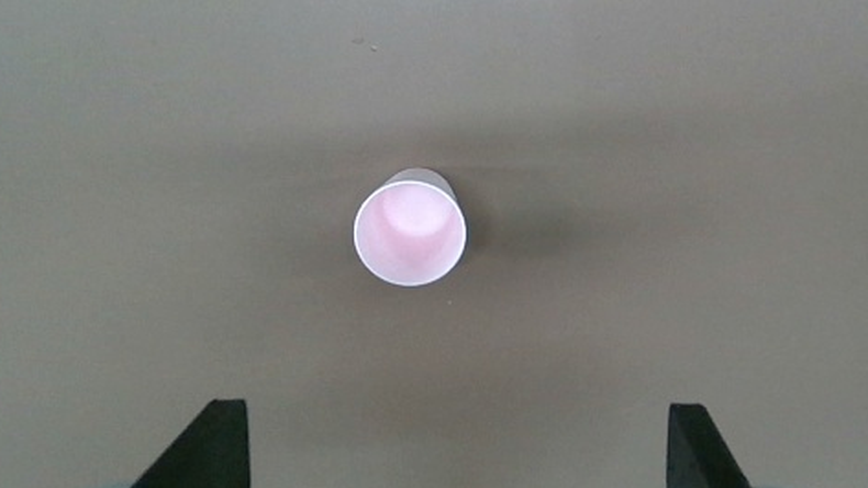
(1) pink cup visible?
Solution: yes
